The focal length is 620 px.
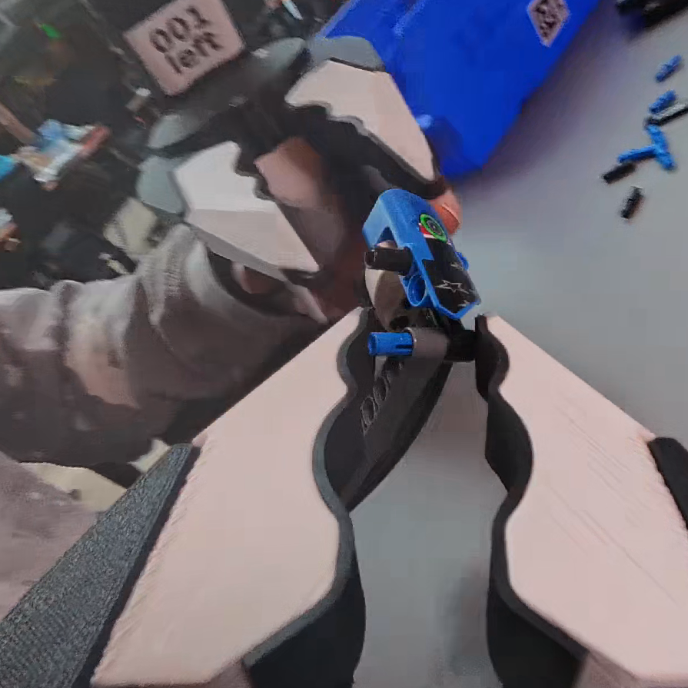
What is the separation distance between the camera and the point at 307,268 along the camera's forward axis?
0.158 meters

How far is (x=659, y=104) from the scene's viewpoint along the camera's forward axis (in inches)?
12.15

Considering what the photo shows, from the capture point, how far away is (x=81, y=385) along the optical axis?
1.437 feet

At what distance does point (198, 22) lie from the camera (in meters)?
0.262

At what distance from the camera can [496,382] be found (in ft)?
0.363

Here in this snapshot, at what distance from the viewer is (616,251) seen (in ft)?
0.863

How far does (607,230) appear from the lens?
10.90 inches

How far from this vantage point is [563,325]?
0.838ft
